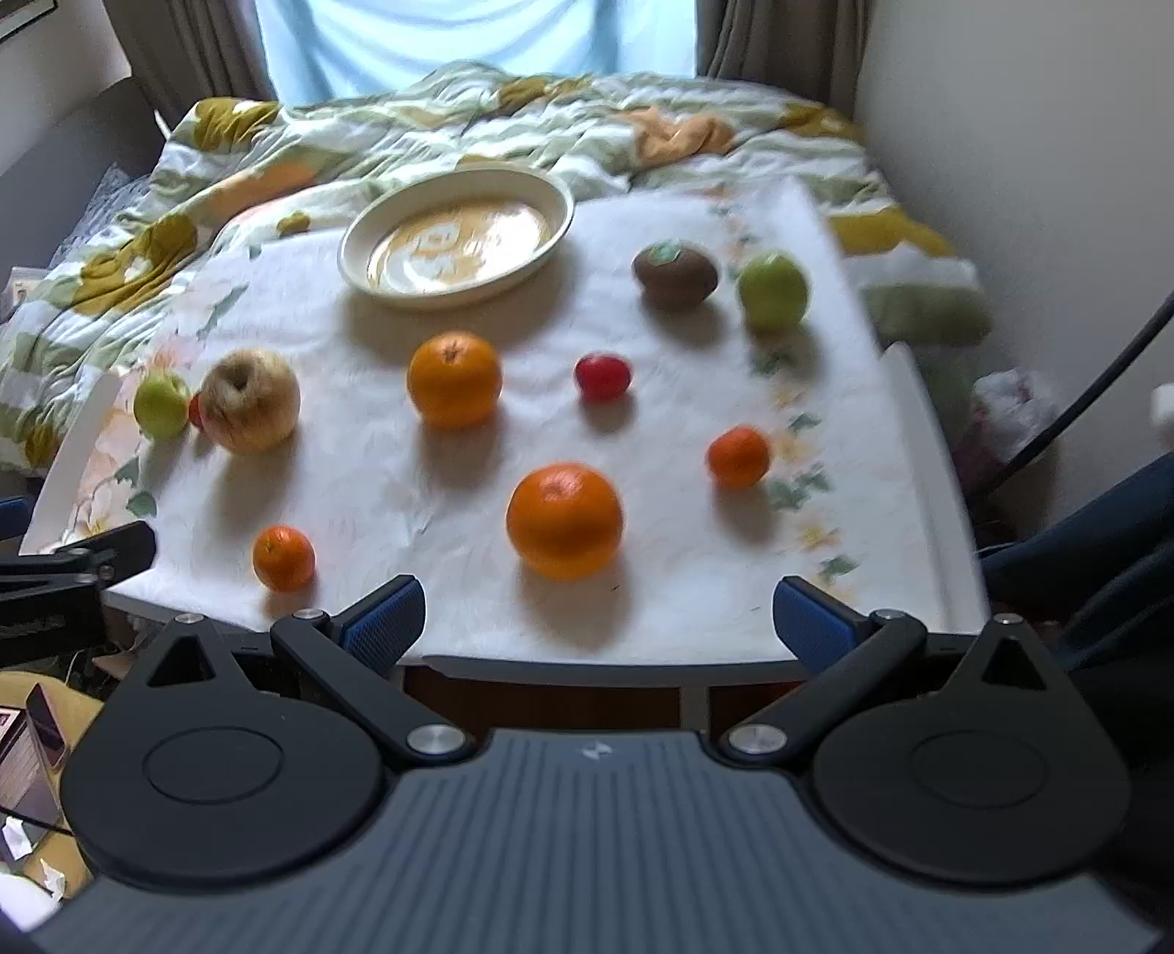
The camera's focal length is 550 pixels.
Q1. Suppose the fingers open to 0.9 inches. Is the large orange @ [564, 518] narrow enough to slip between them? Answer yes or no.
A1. No.

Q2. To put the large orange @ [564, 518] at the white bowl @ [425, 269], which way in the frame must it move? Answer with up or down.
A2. Up.

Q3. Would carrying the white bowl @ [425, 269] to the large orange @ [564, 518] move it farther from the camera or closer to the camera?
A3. Closer.

